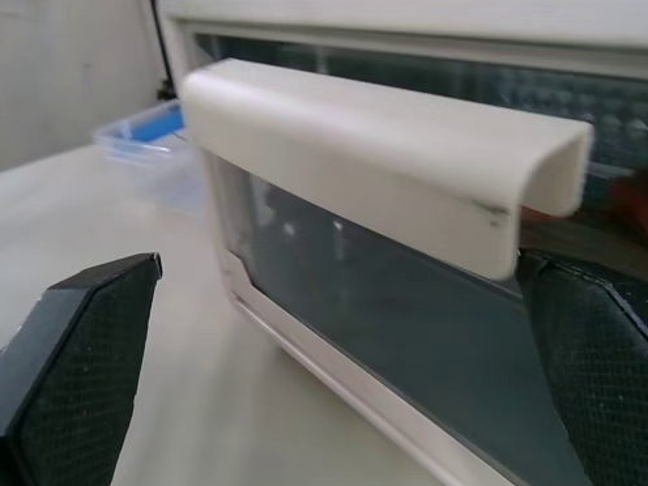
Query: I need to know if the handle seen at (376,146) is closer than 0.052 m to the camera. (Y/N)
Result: N.
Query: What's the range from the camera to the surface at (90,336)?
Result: 0.07 m.
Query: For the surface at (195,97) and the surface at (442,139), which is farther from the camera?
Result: The surface at (195,97).
